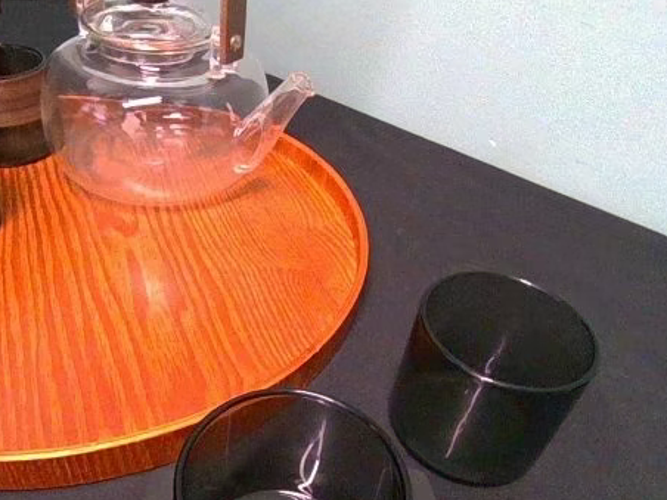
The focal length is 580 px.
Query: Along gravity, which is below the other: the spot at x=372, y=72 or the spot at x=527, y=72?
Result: the spot at x=372, y=72
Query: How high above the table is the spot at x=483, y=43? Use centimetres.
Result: ~7.7 centimetres
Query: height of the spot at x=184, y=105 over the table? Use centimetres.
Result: ~6.7 centimetres
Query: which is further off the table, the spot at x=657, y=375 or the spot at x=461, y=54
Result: the spot at x=461, y=54
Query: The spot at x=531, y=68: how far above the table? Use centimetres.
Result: ~7.0 centimetres
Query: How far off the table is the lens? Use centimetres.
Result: ~19.6 centimetres
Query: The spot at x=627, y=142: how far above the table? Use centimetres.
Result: ~4.3 centimetres
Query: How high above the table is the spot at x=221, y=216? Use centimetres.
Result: ~0.0 centimetres
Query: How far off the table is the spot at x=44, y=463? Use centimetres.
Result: ~1.6 centimetres
